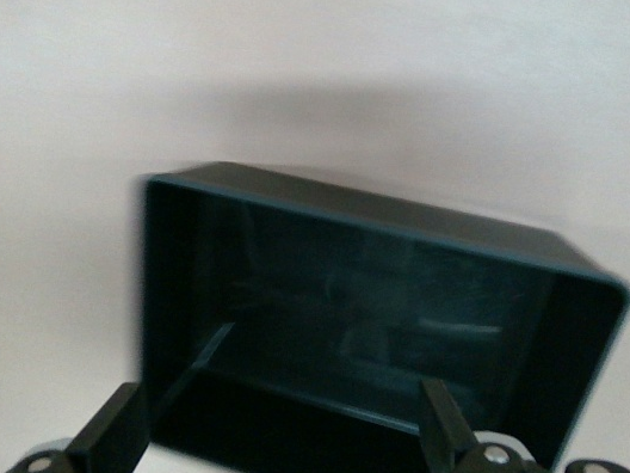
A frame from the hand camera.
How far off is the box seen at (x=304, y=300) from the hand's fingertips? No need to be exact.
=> About 254 mm.
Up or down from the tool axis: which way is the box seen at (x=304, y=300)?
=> Down.
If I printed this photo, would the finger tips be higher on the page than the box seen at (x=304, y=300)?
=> No.
